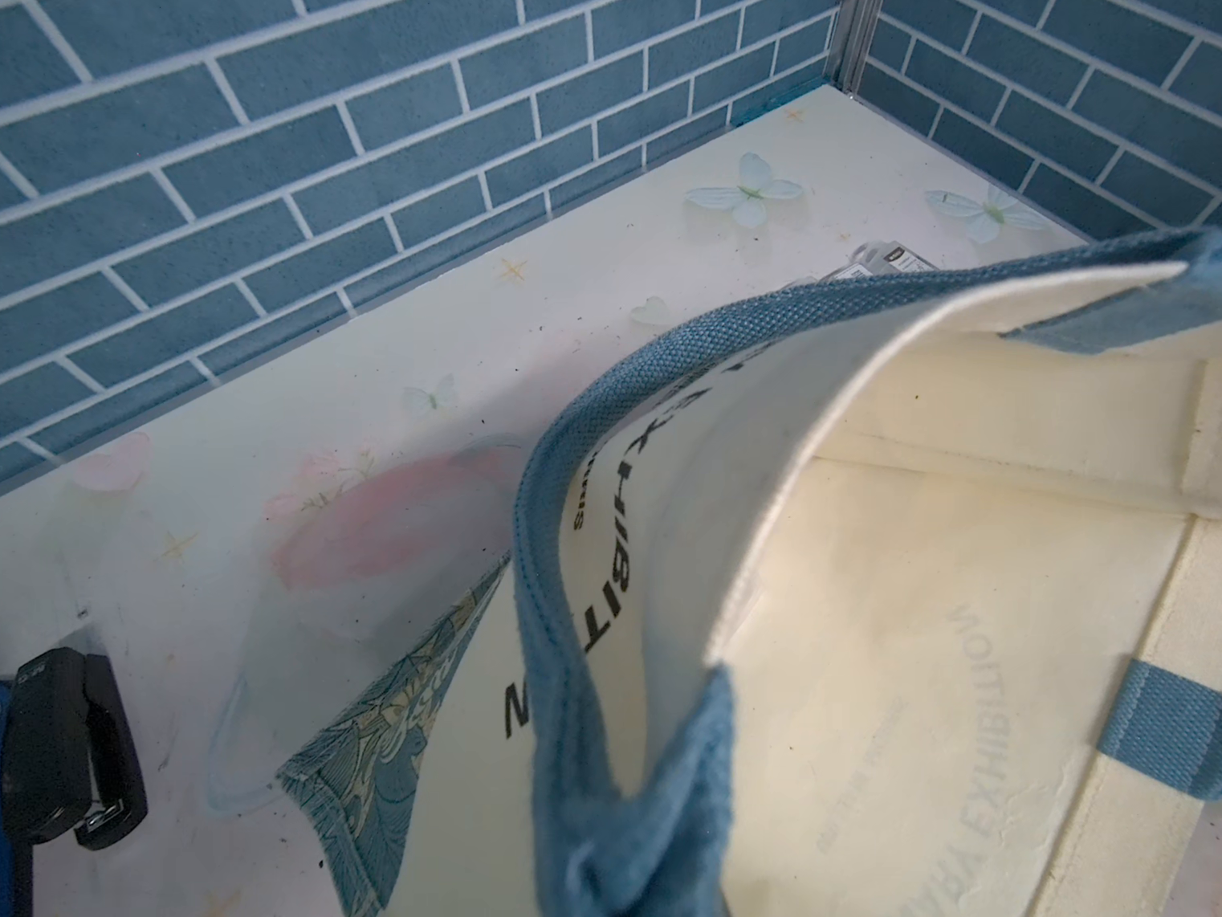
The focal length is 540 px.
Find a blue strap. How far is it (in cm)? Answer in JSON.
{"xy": [1181, 733], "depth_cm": 20.8}
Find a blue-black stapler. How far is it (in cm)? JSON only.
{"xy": [41, 727], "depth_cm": 28.4}
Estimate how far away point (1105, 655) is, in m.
0.220
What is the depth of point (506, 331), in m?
0.461
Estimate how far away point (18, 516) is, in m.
0.380
